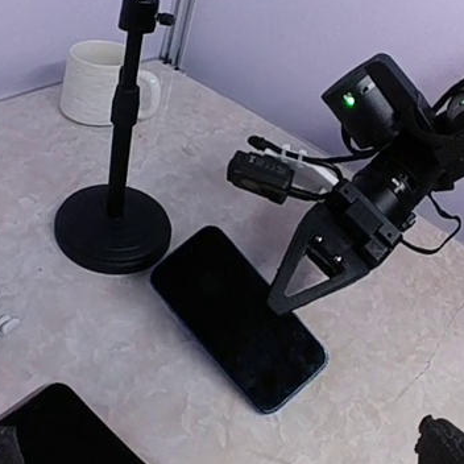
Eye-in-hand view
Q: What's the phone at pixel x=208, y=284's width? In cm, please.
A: 6.3 centimetres
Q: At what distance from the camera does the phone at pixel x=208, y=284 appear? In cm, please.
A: 36.2 centimetres
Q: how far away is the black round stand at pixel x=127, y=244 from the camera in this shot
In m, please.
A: 0.415 metres
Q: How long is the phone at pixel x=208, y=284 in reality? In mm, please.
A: 144 millimetres
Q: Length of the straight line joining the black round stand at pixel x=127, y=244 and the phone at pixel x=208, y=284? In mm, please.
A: 96 millimetres
